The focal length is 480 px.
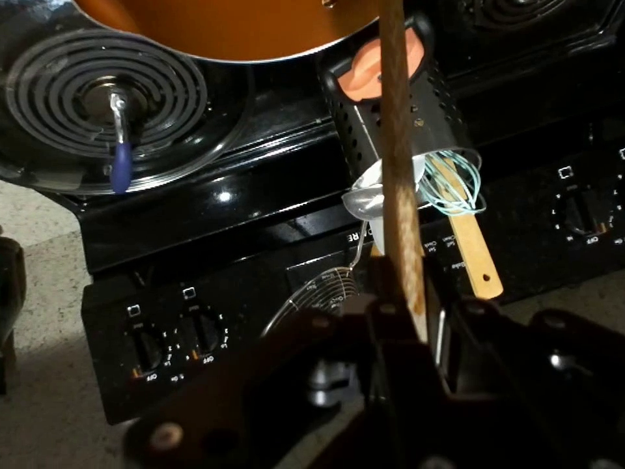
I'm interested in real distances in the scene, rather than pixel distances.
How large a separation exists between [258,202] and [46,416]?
1.464 ft

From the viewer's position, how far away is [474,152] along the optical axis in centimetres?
42.2

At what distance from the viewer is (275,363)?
104mm

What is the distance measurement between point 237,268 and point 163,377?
155 millimetres

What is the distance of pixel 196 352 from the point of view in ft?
1.855

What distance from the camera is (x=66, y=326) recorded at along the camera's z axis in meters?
0.743

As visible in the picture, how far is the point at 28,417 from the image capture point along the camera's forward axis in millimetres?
703

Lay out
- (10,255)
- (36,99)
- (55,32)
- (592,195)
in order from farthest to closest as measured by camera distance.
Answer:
1. (10,255)
2. (592,195)
3. (36,99)
4. (55,32)

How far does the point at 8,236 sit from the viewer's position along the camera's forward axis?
75.9 centimetres

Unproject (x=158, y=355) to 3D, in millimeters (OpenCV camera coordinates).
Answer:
(-182, 144, 567)

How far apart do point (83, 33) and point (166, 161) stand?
0.212 metres

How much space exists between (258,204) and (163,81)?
20.9 cm

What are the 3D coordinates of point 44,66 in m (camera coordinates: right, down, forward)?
(-0.237, -0.148, 0.424)

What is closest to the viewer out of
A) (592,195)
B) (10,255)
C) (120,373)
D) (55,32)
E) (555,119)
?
(55,32)

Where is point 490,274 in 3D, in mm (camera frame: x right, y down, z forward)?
(171, 38, 457)

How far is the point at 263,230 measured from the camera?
630mm

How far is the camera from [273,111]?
23.12 inches

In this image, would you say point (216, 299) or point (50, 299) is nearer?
point (216, 299)

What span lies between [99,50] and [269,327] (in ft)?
1.103

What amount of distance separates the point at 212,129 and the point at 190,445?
53.2cm

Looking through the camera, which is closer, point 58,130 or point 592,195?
point 58,130

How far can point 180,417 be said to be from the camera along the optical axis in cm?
8.8

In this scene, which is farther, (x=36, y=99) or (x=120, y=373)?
(x=120, y=373)
